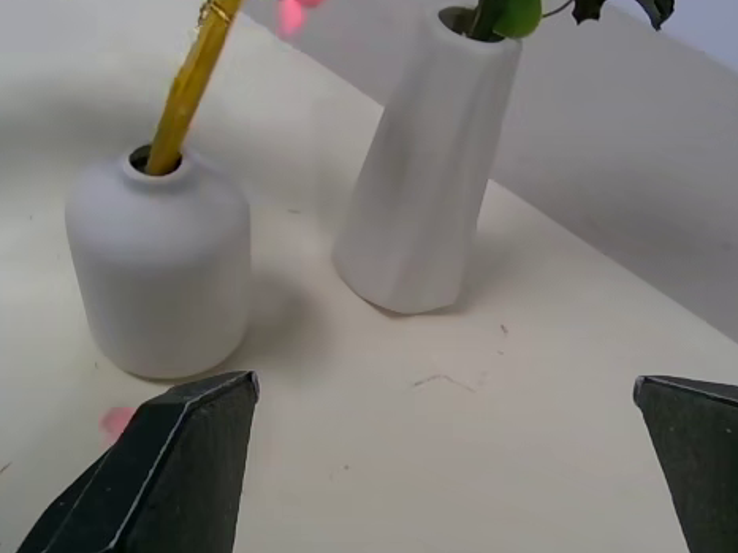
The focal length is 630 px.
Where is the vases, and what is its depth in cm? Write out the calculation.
Position in the image: (157, 276)
Opposite edges: (74, 268), (250, 263)
Size in pixels = sqrt((250 - 74)^2 + (268 - 263)^2) = 176 px
Real size: about 6.7 cm
Depth = focal length * real size / size in pixels = 630 * 6.7 / 176 = 24.0 cm
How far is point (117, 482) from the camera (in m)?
0.064
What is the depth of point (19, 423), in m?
0.255
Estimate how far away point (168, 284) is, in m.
0.236
